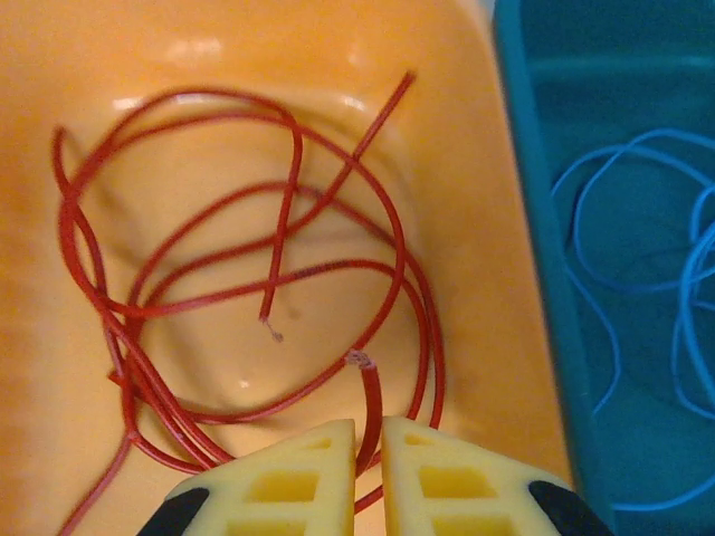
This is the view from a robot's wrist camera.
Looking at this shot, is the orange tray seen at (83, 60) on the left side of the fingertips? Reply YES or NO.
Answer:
YES
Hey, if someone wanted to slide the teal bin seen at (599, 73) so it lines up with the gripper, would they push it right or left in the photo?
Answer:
left
